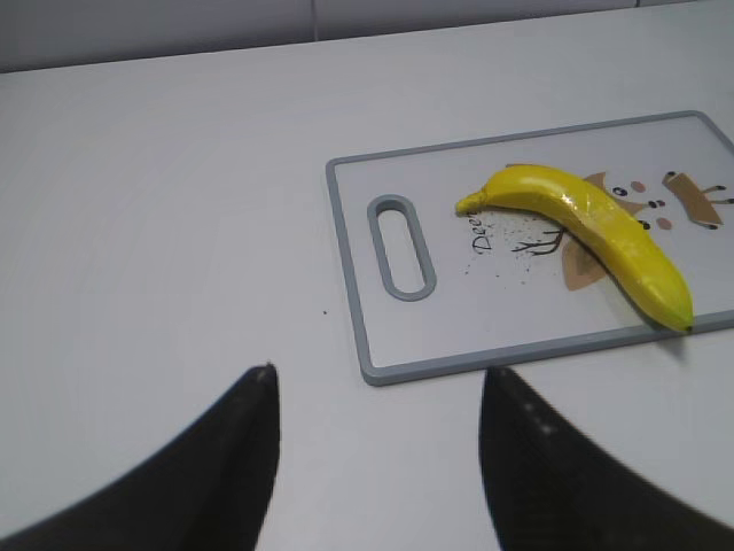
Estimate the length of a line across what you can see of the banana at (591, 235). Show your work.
Real span ≈ 16.1 cm
Edges: (490, 180), (688, 287)
Apparent span = √((688 - 490)² + (287 - 180)²) = 225 px
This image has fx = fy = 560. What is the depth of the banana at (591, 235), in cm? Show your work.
Depth = focal length · real span / apparent span = 560 · 16.1 / 225 = 40.1 cm
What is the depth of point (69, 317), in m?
0.423
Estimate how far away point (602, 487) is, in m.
0.075
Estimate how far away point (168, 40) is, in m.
0.670
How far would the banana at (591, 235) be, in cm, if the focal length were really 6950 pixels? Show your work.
Depth = focal length · real span / apparent span = 6950 · 16.1 / 225 = 497.3 cm
